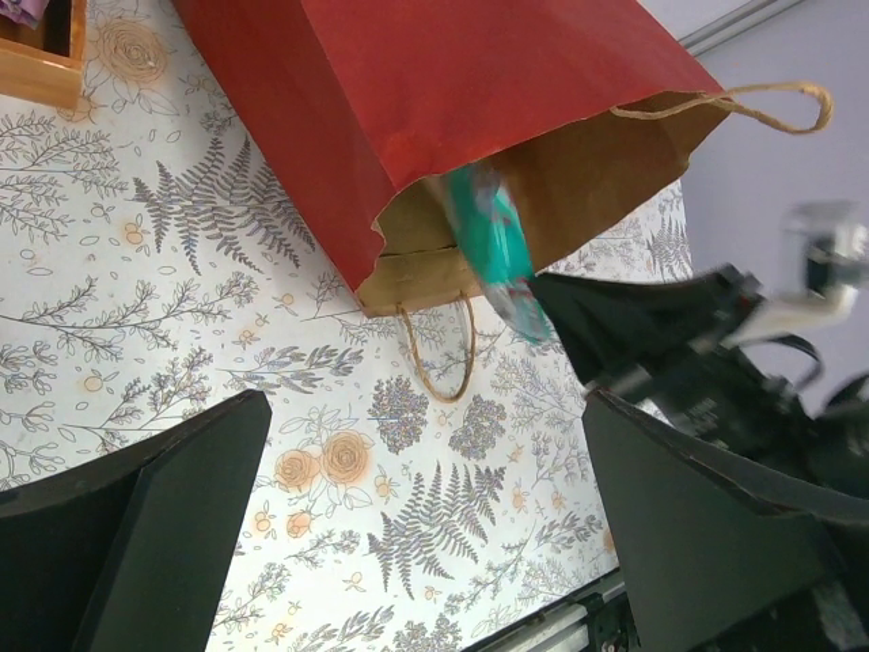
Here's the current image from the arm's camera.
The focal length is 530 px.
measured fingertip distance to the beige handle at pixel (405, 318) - 0.304 metres.
